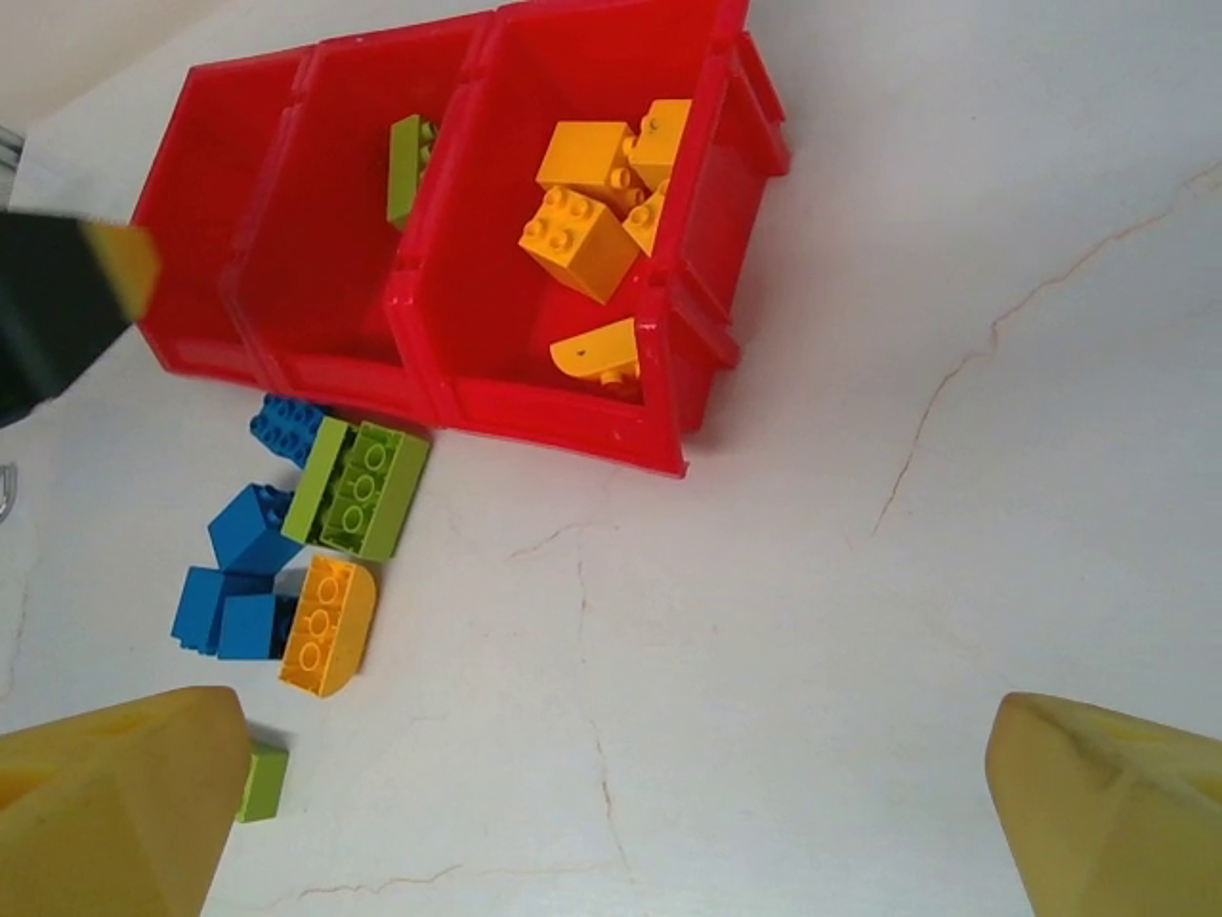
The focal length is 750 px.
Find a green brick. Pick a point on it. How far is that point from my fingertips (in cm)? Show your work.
Where the fingertips would meet: pixel (618, 727), depth ≈ 9.4 cm
Green brick: pixel (270, 763), depth ≈ 36.8 cm
Ahead = object depth - fingertip depth = 36.8 - 9.4 = 27.4 cm
Right of the fingertips ≈ -16.8 cm
Down from the fingertips ≈ 11.7 cm
Straight-line distance = √(ahead² + right² + down²) = √(27.4² + (-16.8)² + 11.7²) = 34.2 cm
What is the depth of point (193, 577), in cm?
39.8
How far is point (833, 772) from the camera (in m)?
0.258
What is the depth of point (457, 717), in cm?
33.5
